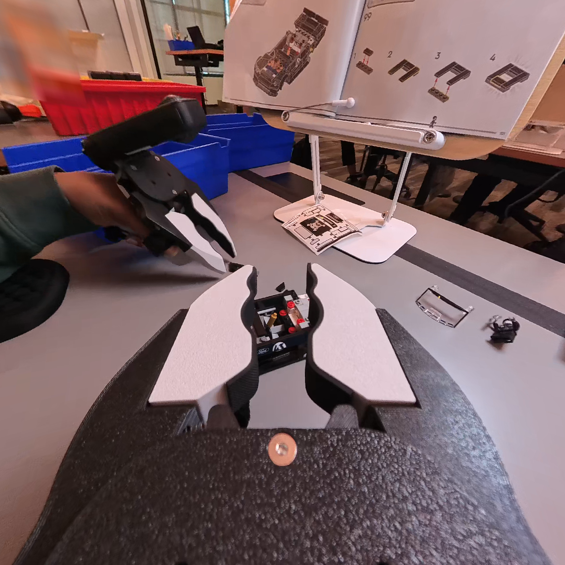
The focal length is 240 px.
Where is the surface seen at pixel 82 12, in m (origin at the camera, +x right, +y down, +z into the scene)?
(-3.315, -4.468, 3.956)

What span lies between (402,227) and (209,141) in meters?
0.419

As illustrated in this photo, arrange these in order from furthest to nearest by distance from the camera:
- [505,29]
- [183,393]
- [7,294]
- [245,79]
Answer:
[245,79], [7,294], [505,29], [183,393]

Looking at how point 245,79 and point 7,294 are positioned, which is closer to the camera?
point 7,294

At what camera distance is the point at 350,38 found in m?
0.273

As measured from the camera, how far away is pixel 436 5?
0.233m

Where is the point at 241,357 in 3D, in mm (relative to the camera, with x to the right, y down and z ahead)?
(-13, 23, 74)

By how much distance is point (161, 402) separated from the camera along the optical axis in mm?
62

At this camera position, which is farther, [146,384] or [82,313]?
[82,313]

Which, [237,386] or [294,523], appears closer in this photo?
[294,523]

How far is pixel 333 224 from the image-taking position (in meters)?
0.400

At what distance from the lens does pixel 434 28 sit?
0.781ft

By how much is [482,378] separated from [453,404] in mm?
218

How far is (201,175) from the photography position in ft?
1.464

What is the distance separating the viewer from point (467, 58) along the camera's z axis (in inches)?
9.21

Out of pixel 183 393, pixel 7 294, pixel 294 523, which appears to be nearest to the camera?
pixel 294 523

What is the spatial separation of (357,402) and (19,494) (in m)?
0.226

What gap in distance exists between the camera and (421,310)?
283 mm

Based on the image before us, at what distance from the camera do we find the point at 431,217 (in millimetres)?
477

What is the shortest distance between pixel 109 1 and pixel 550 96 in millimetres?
6499

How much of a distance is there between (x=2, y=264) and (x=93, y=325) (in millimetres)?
117

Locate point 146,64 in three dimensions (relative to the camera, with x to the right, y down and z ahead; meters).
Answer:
(-2.499, -4.020, 4.409)

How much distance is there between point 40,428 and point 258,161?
0.670 metres
